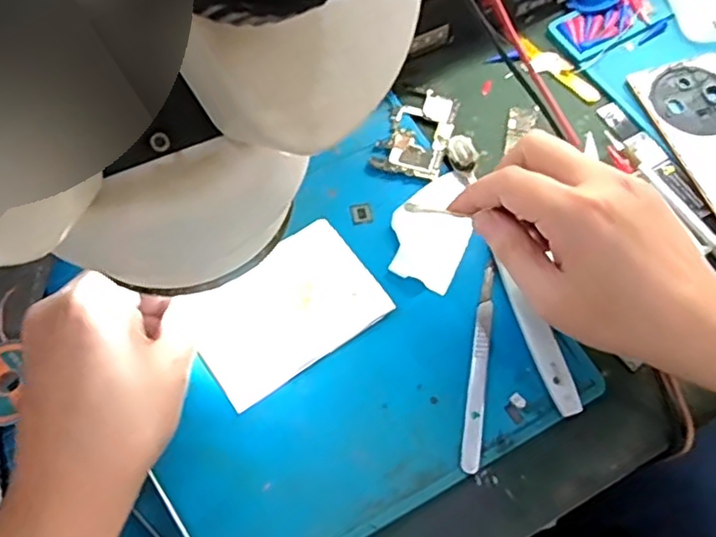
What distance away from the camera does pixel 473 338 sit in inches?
14.27

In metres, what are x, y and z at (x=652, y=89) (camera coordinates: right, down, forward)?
(0.202, -0.123, 0.437)

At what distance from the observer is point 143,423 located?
26.9cm

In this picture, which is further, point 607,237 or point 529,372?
point 529,372

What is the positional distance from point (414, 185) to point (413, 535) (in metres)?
0.21

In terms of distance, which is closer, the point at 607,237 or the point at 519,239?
the point at 607,237

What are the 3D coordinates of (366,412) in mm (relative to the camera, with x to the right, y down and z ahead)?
(5, 78, 346)

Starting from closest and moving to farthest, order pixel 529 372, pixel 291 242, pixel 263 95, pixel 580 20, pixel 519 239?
pixel 263 95, pixel 519 239, pixel 529 372, pixel 291 242, pixel 580 20

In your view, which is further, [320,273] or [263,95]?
[320,273]

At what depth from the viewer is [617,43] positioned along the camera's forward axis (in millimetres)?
455

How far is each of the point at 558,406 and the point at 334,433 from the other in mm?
120

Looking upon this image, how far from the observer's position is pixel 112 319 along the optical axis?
0.27 metres

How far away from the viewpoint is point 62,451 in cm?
25.8

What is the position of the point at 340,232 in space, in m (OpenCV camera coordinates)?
(-0.011, -0.022, 0.393)

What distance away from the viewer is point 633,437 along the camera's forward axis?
1.112ft

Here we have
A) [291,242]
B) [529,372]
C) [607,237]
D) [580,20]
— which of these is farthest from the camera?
[580,20]

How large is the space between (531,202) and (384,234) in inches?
4.48

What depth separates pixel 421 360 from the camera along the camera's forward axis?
14.09 inches

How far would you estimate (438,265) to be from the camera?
381 millimetres

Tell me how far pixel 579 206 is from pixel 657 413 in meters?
0.14

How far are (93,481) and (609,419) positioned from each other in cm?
25.6

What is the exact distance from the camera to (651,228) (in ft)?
0.95

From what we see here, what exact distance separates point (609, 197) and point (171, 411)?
21.8 centimetres
